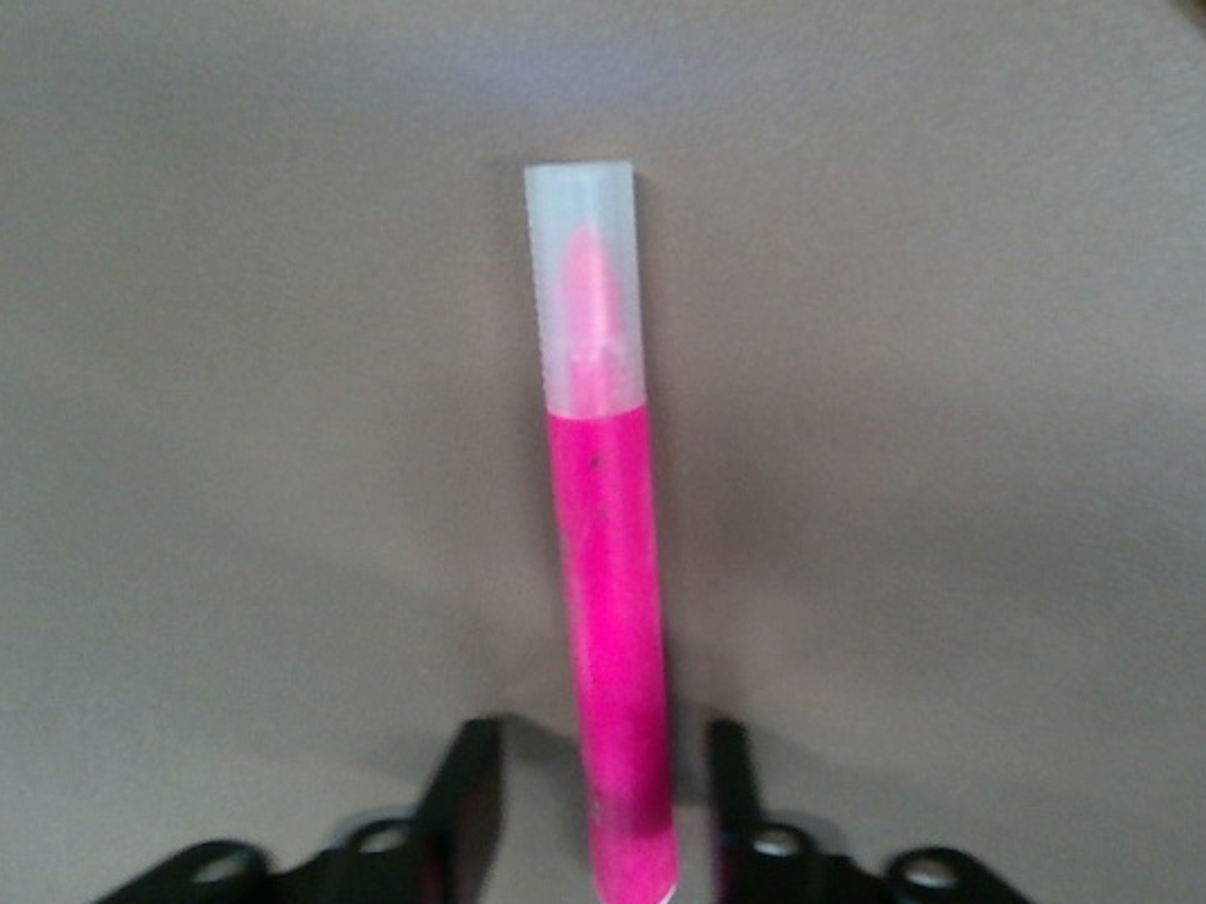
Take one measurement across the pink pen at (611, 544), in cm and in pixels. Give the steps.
Real span ≈ 1.4 cm
Edge pixels: (563, 548), (655, 542)
Span in the image = sqrt((655 - 563)^2 + (548 - 542)^2) = 92 px
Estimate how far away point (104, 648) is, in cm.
15.9
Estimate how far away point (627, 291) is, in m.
0.12
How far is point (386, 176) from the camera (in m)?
0.13
